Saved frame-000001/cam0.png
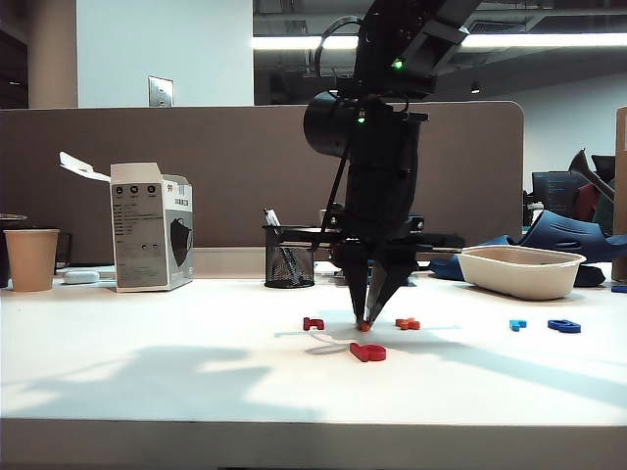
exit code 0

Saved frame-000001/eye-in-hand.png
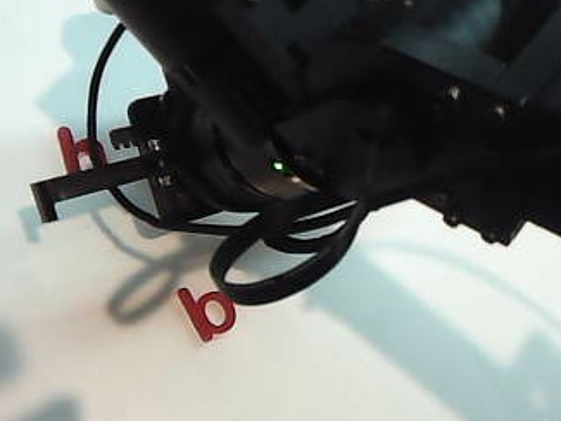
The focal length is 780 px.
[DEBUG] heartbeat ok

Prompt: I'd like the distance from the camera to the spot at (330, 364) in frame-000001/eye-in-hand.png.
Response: 45 cm

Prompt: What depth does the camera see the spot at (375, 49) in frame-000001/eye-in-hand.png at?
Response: 21 cm

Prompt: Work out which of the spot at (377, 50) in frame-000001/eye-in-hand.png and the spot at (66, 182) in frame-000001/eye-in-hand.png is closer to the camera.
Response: the spot at (377, 50) in frame-000001/eye-in-hand.png

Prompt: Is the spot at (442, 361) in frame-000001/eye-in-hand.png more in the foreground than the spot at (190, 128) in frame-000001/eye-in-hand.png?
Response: no

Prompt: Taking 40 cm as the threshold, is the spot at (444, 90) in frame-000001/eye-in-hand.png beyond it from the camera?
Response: no

